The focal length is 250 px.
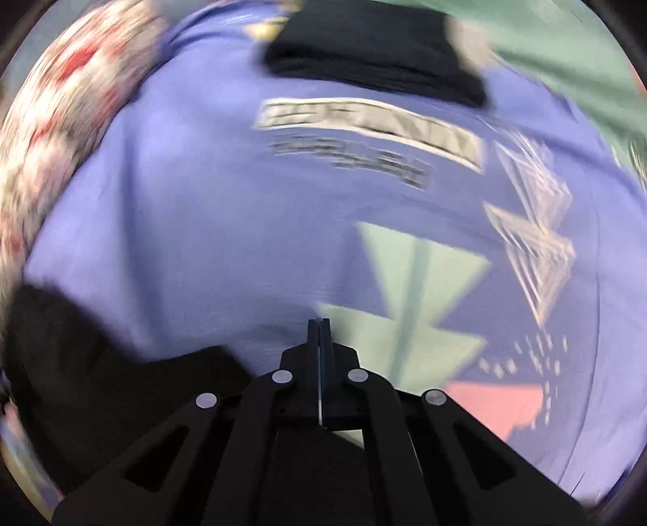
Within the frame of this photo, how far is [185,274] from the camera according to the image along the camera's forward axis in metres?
0.133

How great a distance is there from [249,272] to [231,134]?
3.97 inches

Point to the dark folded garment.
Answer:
(375, 52)

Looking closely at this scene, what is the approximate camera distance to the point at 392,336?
121 millimetres

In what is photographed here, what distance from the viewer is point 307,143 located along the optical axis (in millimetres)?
142

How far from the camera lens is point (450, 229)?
12.7 centimetres

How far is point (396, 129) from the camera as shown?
14.0 centimetres

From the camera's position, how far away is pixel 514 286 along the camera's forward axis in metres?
0.118

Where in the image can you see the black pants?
(100, 384)

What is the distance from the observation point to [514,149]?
0.133 meters

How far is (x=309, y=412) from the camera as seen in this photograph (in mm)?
69

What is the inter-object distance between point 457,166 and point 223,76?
8.62 inches

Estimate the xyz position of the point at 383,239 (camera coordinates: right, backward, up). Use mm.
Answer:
(33, -129, 14)

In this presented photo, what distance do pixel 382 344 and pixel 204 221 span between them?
4.88 inches

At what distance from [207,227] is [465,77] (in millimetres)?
222

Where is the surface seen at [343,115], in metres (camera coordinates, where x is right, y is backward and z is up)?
(0.015, -0.145, 0.101)
